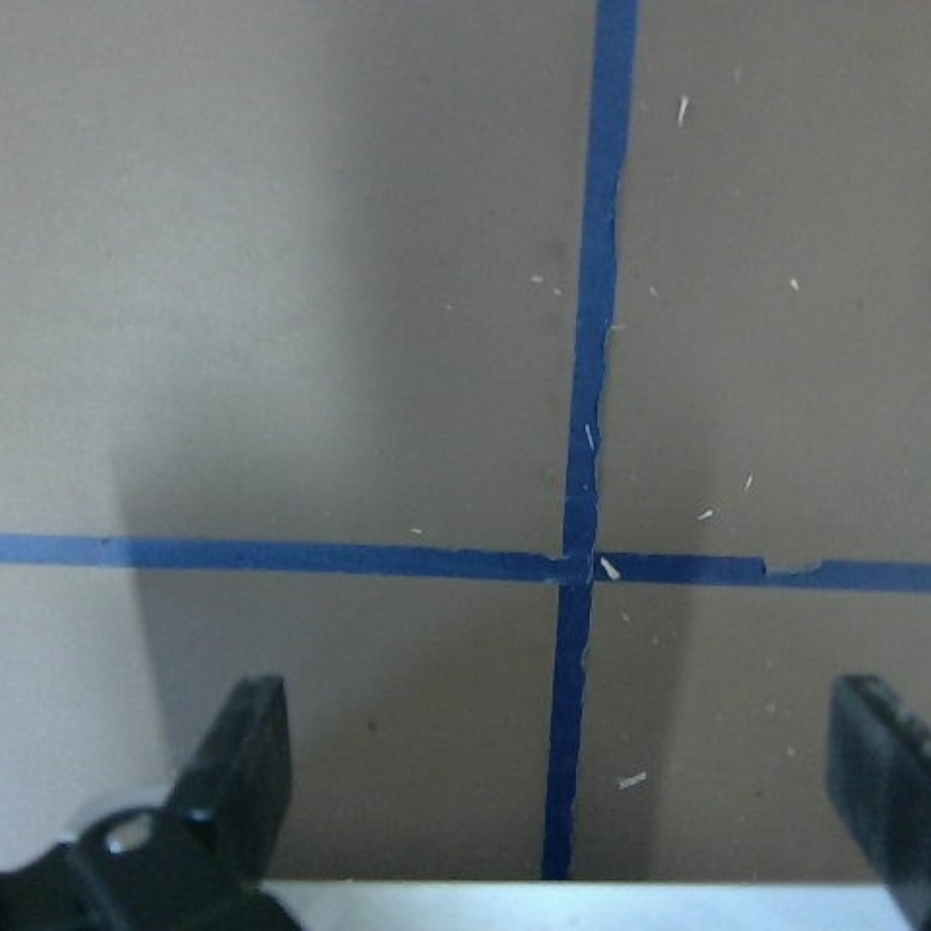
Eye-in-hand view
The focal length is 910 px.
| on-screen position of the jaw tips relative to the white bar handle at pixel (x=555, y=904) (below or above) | above |
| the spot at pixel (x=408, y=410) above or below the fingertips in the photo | above |
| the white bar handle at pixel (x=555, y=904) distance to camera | 24.5 cm |
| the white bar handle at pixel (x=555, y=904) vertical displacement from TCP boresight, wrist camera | down 9.7 cm |
